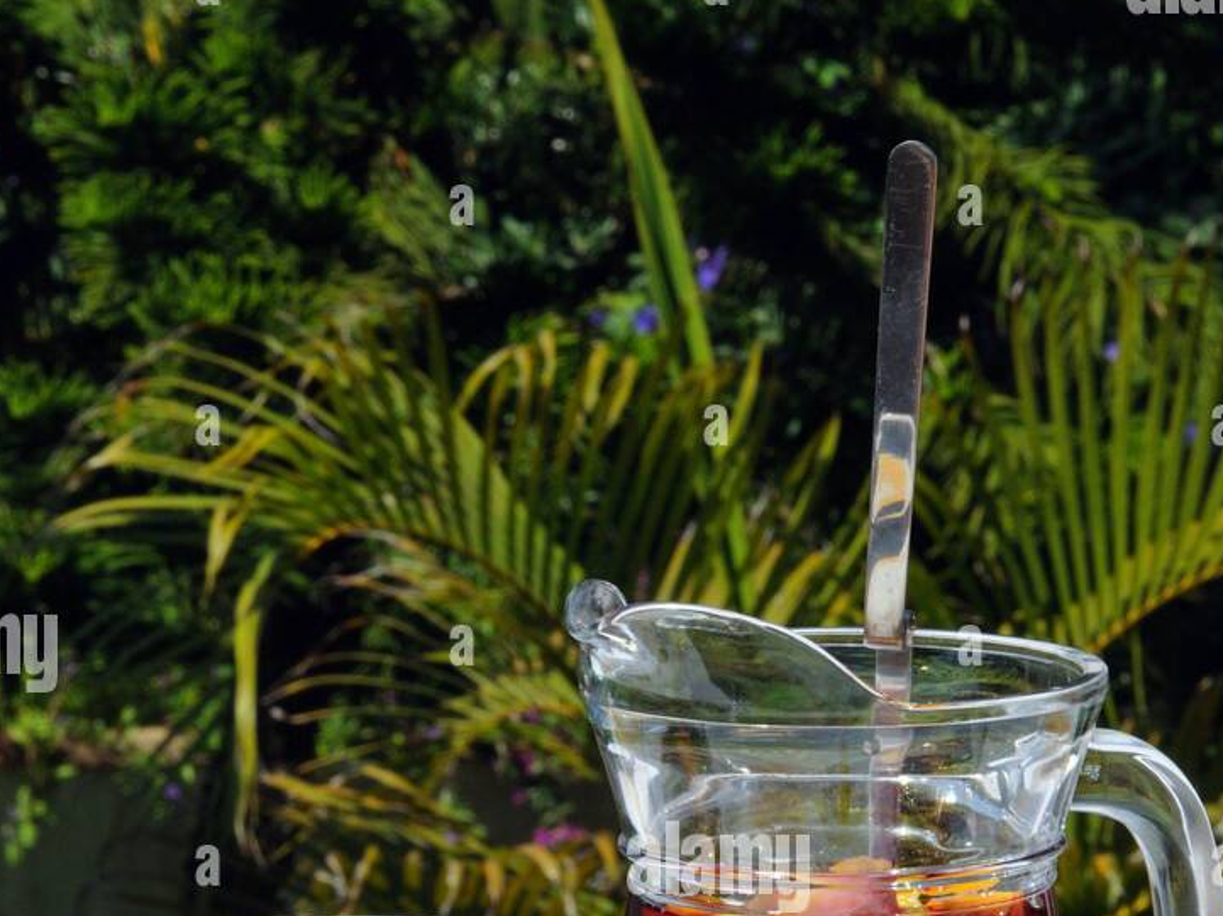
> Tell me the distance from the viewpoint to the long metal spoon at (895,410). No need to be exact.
The distance from the camera to the long metal spoon at (895,410) is 32 inches.
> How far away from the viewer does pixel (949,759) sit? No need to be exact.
The camera sees pixel (949,759) at a depth of 32 inches.
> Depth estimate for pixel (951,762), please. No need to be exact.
Pixel (951,762) lies at roughly 32 inches from the camera.
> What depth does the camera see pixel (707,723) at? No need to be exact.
The picture puts pixel (707,723) at a depth of 31 inches.
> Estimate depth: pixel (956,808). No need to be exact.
Pixel (956,808) appears at a camera distance of 32 inches.
